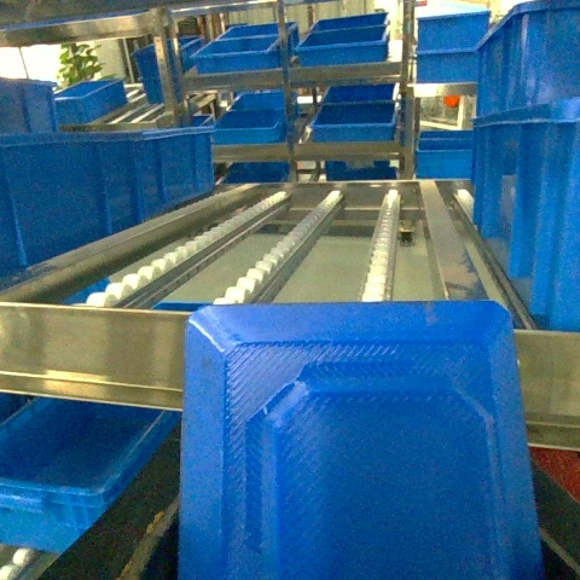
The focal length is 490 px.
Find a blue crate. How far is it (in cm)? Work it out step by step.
Position in the image: (376, 413)
Edge pixels: (183, 441), (526, 441)
Apparent span = 526 - 183 = 343 px
Physical span ≈ 4.5 cm
Distance = focal length * physical span / apparent span = 490 * 4.5 / 343 = 6.4 cm
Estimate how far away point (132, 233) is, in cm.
77.2
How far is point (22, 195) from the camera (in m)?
0.618
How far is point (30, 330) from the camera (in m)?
0.463
